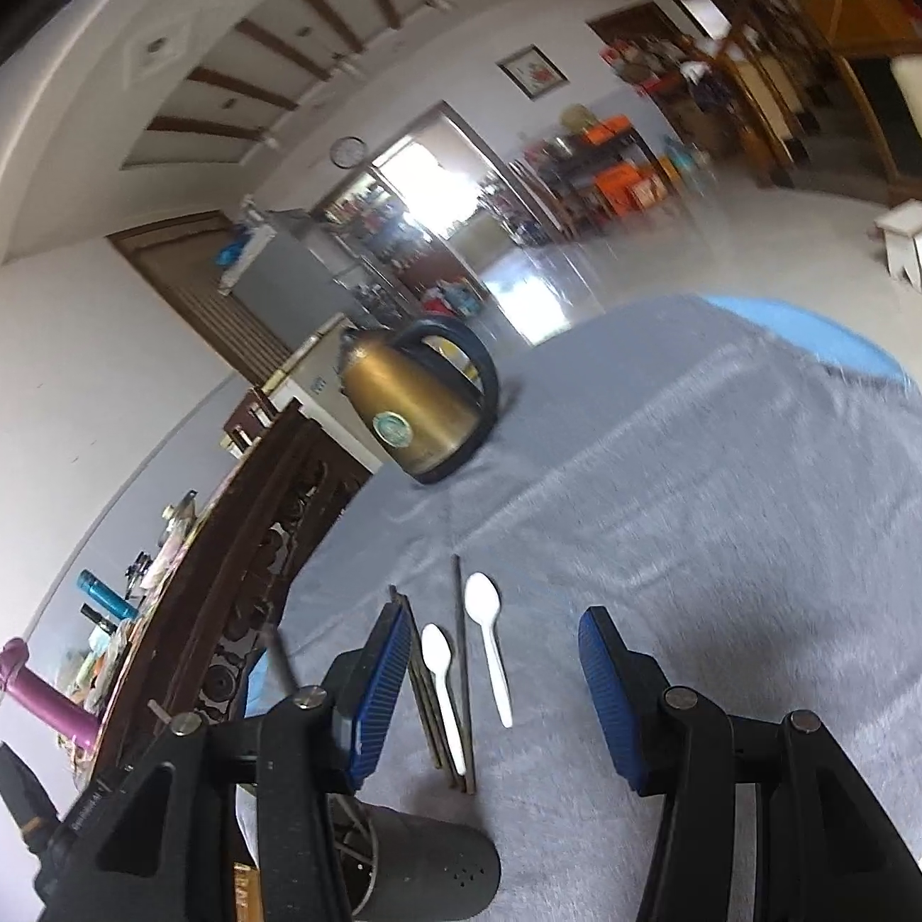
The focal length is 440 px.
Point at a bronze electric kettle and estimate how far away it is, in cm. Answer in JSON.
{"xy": [425, 411], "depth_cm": 54.5}
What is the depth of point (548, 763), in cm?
24.2
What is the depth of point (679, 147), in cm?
299.0
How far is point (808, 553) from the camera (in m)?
0.21
